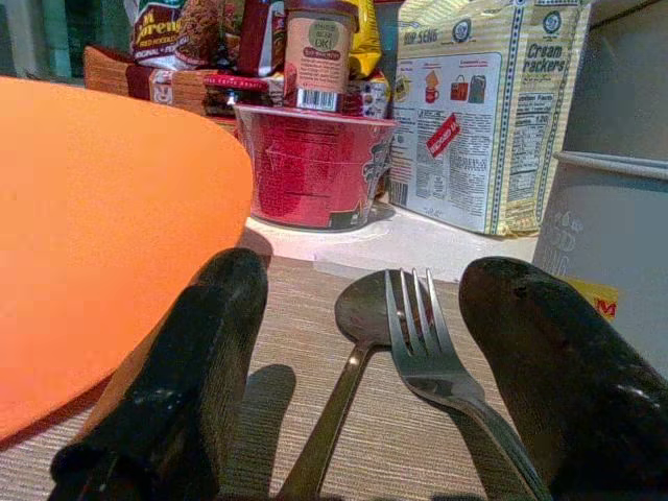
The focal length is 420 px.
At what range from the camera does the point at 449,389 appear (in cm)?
13.6

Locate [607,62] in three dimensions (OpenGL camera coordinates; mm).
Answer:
(254, 170, -389)

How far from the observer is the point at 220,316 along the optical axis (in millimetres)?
70

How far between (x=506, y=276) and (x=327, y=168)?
22.0 centimetres

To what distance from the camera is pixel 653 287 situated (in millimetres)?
129

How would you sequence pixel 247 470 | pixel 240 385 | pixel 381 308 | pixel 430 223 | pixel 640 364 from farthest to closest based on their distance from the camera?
1. pixel 430 223
2. pixel 381 308
3. pixel 247 470
4. pixel 240 385
5. pixel 640 364

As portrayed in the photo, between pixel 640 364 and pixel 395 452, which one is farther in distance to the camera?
pixel 395 452

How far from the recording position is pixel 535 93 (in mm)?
309

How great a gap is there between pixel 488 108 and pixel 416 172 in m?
0.094

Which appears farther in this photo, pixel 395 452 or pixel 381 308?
pixel 381 308

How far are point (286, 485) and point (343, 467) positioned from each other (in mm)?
16

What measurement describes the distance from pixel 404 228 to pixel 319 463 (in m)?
0.257

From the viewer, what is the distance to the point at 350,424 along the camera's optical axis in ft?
0.399

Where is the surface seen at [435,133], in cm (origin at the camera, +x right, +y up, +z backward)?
(8.7, 9.6, -35.6)

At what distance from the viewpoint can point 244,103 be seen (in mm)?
379

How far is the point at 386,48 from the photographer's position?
0.451m

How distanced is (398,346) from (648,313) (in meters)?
0.079

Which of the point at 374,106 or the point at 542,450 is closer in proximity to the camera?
the point at 542,450

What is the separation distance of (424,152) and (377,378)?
271 mm

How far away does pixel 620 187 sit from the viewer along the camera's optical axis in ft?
0.432

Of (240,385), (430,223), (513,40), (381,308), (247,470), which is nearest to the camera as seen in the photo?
(240,385)

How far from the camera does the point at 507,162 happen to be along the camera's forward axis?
31.6 centimetres

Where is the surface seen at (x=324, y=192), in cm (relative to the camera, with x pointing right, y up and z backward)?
(-0.6, 3.8, -30.0)
